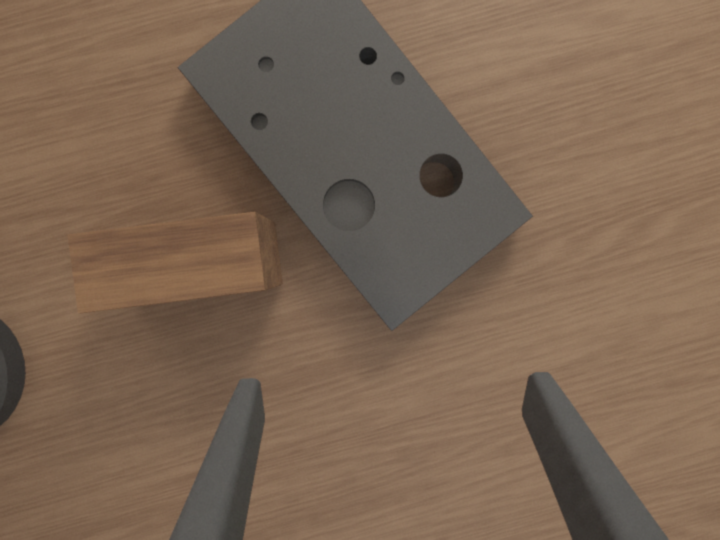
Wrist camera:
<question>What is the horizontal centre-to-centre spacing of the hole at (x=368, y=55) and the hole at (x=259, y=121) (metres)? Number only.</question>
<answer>0.074</answer>
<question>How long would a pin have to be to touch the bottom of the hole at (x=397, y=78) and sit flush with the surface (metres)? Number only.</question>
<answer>0.004</answer>
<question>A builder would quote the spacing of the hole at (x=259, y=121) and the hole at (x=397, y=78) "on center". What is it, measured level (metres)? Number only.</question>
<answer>0.085</answer>
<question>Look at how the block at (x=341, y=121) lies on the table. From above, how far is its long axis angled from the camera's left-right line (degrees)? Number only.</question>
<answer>51</answer>
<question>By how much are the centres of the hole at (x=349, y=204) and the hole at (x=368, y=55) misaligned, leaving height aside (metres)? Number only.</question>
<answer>0.088</answer>
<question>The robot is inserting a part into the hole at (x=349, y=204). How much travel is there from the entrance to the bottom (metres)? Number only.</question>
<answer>0.008</answer>
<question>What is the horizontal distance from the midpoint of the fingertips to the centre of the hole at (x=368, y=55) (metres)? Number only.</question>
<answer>0.153</answer>
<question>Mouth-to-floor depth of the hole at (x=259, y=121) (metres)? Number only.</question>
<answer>0.006</answer>
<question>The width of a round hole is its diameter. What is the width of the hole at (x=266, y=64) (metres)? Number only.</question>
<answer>0.009</answer>
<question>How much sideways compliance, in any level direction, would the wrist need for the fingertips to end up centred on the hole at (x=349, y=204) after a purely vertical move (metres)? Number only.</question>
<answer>0.067</answer>
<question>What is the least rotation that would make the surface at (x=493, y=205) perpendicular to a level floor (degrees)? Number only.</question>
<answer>90</answer>
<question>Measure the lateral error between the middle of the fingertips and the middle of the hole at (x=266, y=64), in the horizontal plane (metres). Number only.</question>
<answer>0.160</answer>
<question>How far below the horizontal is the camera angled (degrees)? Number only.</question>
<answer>89</answer>
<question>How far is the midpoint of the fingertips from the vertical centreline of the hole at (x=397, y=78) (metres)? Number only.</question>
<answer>0.142</answer>
